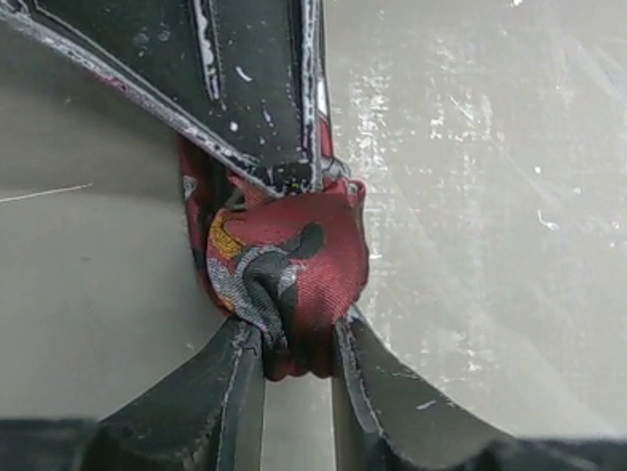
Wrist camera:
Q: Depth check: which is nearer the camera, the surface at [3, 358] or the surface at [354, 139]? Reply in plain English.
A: It's the surface at [3, 358].
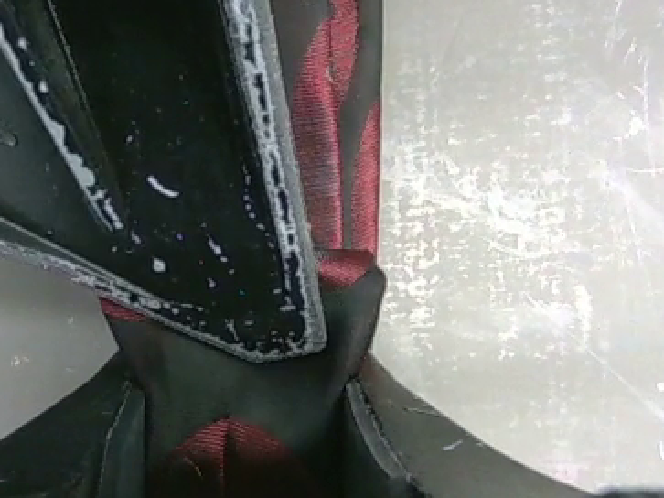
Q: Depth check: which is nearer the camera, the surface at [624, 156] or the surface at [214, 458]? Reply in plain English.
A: It's the surface at [214, 458].
